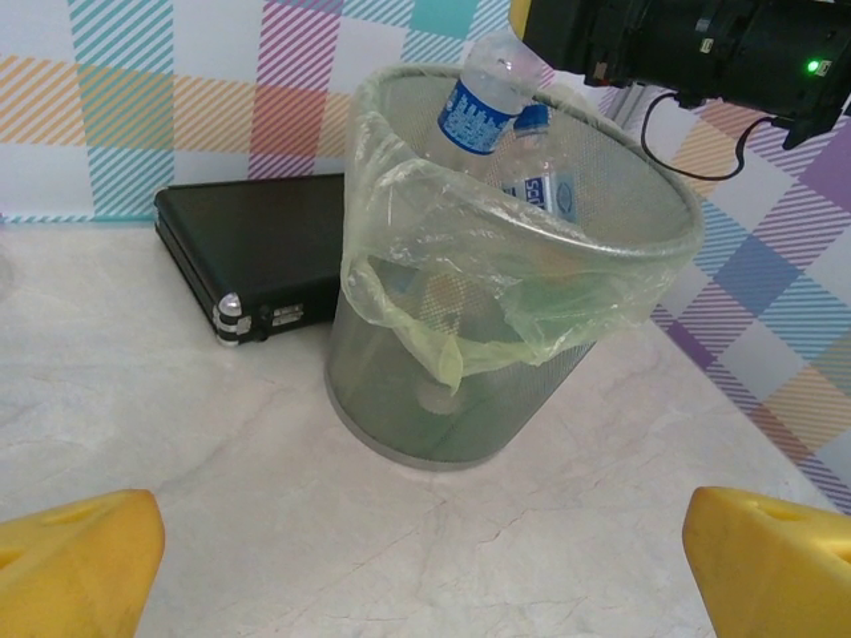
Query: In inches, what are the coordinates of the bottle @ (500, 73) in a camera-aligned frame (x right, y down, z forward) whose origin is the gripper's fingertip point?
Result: (2.3, -8.4, 11.0)
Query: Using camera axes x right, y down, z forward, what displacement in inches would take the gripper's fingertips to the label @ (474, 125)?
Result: (1.7, -7.4, 12.3)
